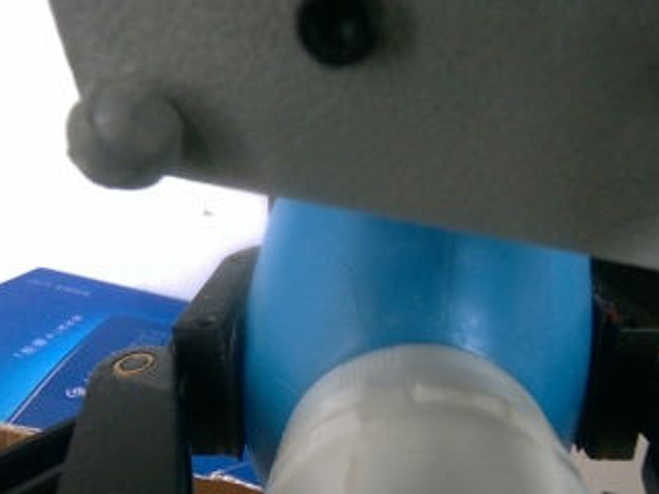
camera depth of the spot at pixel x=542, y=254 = 7.0 cm
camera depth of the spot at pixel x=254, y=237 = 34.6 cm
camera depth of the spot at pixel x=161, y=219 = 34.7 cm
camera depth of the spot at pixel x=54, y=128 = 33.4 cm
